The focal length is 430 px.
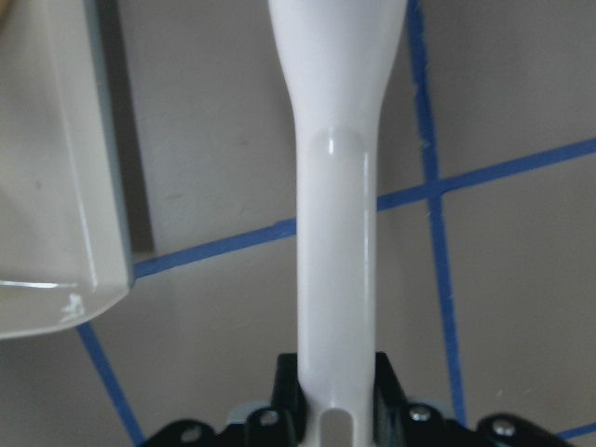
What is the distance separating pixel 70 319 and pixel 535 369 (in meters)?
0.341

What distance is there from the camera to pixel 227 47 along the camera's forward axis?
234mm

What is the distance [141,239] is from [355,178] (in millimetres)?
191

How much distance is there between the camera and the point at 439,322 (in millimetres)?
309

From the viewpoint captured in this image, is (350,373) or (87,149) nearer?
(350,373)

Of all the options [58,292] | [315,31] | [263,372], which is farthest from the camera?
[263,372]

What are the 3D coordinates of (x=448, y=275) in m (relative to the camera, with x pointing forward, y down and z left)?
(0.296, 0.038, -0.100)

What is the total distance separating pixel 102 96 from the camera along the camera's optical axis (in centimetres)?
23.5

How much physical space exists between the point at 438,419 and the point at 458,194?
7.59 inches

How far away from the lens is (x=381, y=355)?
0.507 feet

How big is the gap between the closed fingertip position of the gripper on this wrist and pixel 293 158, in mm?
141

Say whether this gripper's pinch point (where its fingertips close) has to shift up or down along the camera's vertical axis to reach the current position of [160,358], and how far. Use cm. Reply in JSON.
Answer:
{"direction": "down", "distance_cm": 3.5}

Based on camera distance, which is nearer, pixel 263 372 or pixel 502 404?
pixel 263 372

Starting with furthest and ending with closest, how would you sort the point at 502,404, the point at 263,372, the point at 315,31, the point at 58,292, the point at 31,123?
the point at 502,404 → the point at 263,372 → the point at 58,292 → the point at 31,123 → the point at 315,31

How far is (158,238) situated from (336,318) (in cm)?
17.9

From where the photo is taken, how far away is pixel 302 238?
119 mm

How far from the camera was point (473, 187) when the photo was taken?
0.277 m

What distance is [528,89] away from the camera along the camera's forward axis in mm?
262

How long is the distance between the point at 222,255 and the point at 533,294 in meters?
0.223

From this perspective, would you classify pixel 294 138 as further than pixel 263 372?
No

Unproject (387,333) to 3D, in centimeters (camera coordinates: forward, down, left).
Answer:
(30.8, 8.1, -6.0)

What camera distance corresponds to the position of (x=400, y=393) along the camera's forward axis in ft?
0.420

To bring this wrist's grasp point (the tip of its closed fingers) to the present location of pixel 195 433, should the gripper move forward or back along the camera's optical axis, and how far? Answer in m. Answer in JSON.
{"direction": "back", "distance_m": 0.055}

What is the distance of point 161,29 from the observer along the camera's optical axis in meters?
0.226

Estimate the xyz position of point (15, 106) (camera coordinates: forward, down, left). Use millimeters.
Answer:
(232, -62, 156)

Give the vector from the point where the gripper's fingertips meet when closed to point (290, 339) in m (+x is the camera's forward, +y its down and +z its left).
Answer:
(0.143, 0.023, 0.020)

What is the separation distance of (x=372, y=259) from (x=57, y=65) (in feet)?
0.676
